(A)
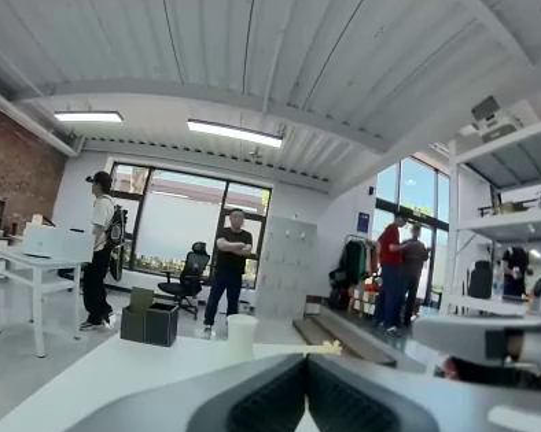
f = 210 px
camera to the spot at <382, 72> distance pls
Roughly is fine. About 1.6m.
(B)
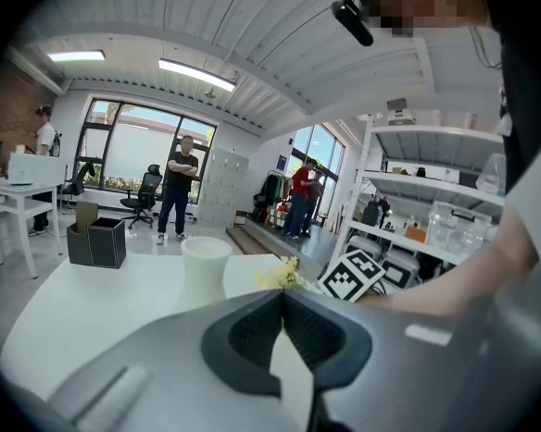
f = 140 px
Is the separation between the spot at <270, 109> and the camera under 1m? Nope.
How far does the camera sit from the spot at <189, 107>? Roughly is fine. About 2.6m.
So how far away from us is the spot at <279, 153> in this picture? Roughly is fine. About 4.1m.
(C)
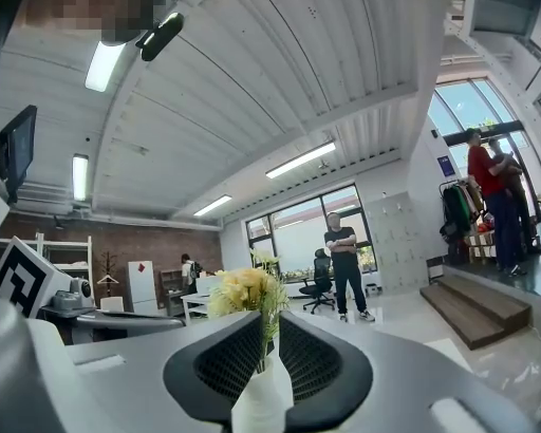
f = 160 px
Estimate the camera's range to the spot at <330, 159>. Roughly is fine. About 3.1m.
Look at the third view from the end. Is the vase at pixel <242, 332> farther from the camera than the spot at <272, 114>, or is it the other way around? The spot at <272, 114>.
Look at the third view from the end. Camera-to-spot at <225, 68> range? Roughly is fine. About 2.0m.
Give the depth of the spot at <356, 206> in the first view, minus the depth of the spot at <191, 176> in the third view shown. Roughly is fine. 1.5m.
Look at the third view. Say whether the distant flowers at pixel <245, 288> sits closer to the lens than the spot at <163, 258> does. Yep.
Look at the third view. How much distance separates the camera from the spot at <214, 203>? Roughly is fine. About 3.3m.
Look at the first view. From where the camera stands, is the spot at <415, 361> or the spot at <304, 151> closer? The spot at <415, 361>.
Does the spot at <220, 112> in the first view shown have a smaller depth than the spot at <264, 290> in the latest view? Nope.
